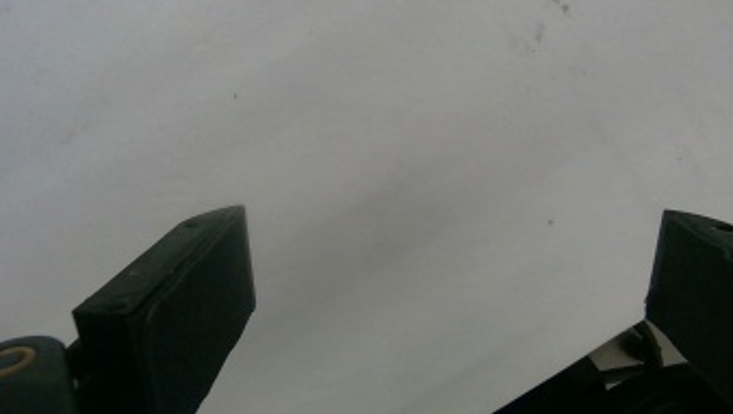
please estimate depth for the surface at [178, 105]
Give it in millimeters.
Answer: About 170mm.
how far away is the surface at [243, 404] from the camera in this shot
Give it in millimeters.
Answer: 180mm.
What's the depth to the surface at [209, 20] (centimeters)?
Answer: Estimated at 16.7cm.
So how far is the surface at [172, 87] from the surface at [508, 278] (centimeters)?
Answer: Best guess: 14.1cm.
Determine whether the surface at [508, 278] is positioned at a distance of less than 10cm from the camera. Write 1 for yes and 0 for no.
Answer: 0
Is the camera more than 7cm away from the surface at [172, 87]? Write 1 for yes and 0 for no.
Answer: 1
